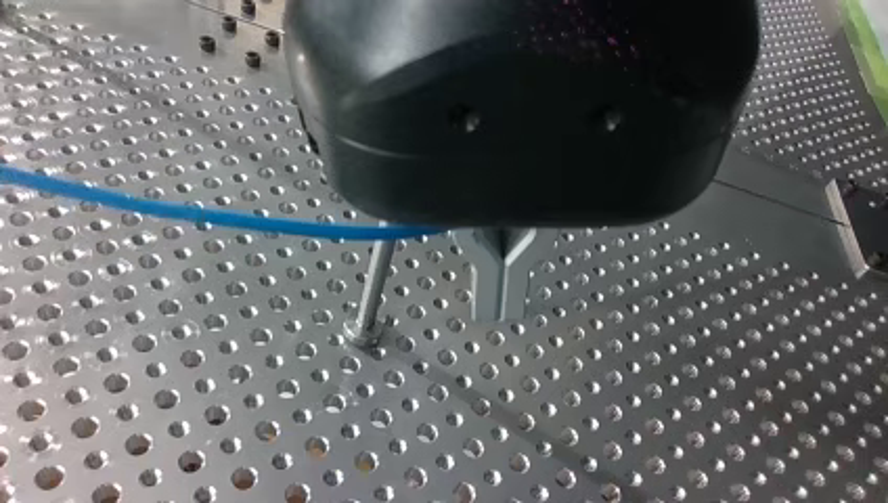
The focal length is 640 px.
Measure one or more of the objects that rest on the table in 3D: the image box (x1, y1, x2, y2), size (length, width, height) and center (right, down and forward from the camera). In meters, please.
silver metal bolt: [343, 241, 396, 348]; [0.016, 0.009, 0.059]; [-0.030, 0.019, 0.263] m

